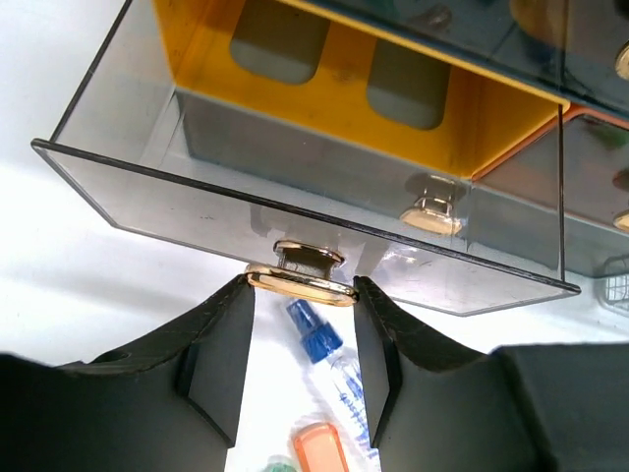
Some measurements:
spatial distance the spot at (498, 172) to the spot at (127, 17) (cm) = 17.2
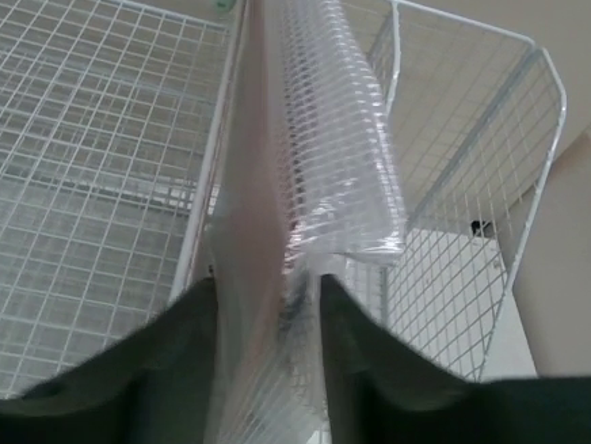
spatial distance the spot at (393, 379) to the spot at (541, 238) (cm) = 49.7
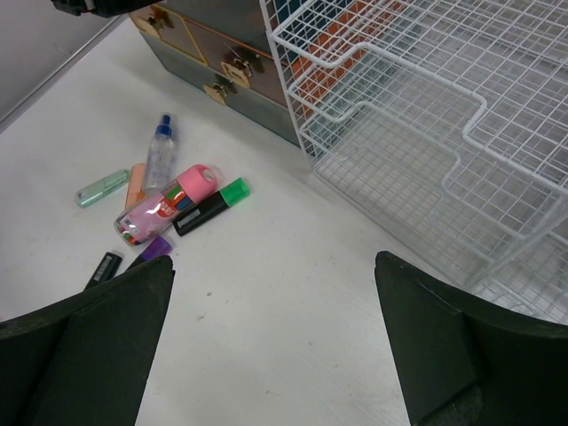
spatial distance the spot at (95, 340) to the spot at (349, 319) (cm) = 30.0
